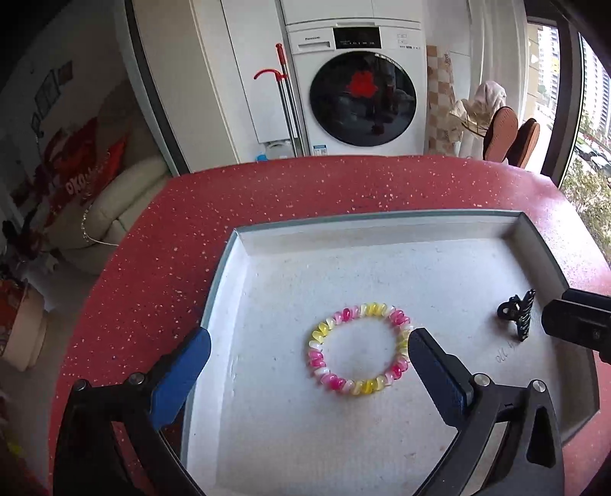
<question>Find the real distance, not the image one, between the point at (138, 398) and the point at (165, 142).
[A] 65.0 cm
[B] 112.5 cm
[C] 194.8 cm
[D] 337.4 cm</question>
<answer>B</answer>
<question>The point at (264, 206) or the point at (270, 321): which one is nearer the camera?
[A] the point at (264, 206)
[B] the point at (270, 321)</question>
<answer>B</answer>
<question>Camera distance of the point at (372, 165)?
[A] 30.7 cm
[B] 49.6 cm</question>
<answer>A</answer>
